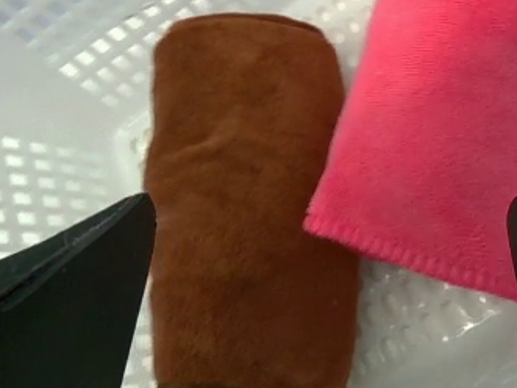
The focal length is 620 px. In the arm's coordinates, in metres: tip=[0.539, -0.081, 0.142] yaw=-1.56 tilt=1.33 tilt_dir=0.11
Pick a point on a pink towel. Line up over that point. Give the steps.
Pink towel: at (495, 66)
Spot straight below the gripper: (392, 259)
Gap right in the image ~ 0.039 m
Gap up in the image ~ 0.061 m
Image right, in the arm's axes = (cos(yaw), sin(yaw)) = (cos(-1.56), sin(-1.56)) = (0.011, -1.000)
Image up, in the arm's axes = (-sin(yaw), cos(yaw)) = (1.000, 0.011)
Move = gap right * image right + gap up * image up = 0.039 * (0.011, -1.000) + 0.061 * (1.000, 0.011) = (0.061, -0.038) m
New position = tip + move = (0.539, -0.081) + (0.061, -0.038) = (0.600, -0.119) m
Length of the move = sqrt(0.061**2 + (-0.038)**2) = 0.072 m
Lined up before the move (within 0.02 m)? 0.072 >= 0.02, so no
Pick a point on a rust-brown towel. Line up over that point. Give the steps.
Rust-brown towel: at (246, 205)
Spot straight below the gripper: (392, 259)
Gap right in the image ~ -0.056 m
Gap up in the image ~ 0.025 m
Image right, in the arm's axes = (cos(yaw), sin(yaw)) = (cos(-1.56), sin(-1.56)) = (0.011, -1.000)
Image up, in the arm's axes = (-sin(yaw), cos(yaw)) = (1.000, 0.011)
Move = gap right * image right + gap up * image up = -0.056 * (0.011, -1.000) + 0.025 * (1.000, 0.011) = (0.024, 0.056) m
New position = tip + move = (0.539, -0.081) + (0.024, 0.056) = (0.563, -0.025) m
Length of the move = sqrt(0.024**2 + 0.056**2) = 0.061 m
Lined up before the move (within 0.02 m)? 0.061 >= 0.02, so no
